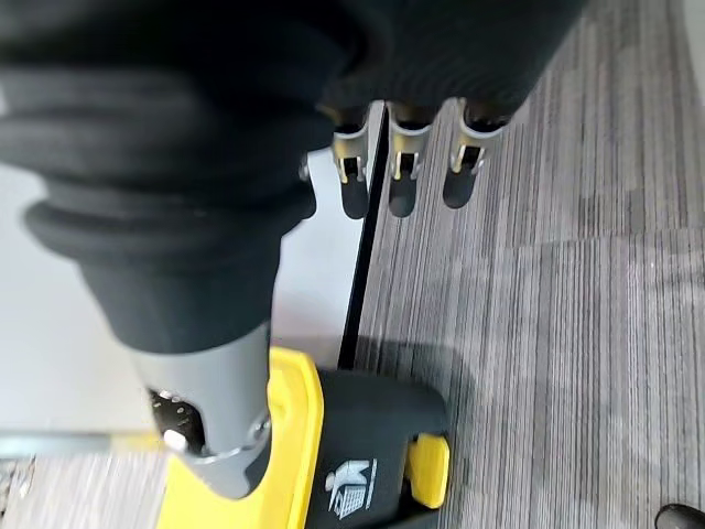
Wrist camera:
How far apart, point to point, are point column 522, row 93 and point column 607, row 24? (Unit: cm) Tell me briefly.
Between point column 522, row 93 and point column 607, row 24, the distance is 86.6 cm.
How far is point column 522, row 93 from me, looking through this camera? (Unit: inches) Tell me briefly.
Point column 522, row 93 appears at a camera distance of 3.5 in.
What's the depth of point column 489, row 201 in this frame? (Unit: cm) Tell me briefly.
Point column 489, row 201 appears at a camera distance of 74.3 cm.
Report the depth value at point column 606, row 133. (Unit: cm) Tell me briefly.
The distance from the camera to point column 606, row 133 is 62.4 cm.
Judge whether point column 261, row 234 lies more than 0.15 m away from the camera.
no
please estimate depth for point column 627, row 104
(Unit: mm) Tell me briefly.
From the lens, point column 627, row 104 is about 611 mm away.
